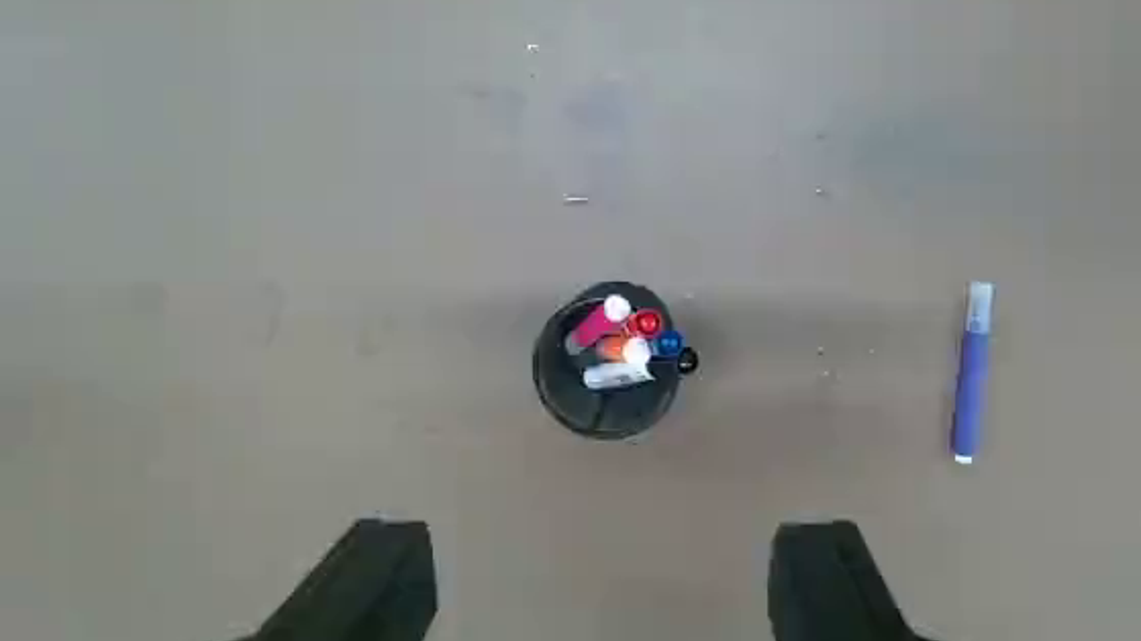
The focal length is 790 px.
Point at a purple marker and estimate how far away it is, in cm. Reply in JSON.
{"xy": [972, 368], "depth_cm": 57.1}
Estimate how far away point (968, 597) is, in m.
0.599
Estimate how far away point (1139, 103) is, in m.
0.545
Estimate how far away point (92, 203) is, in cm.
56.5
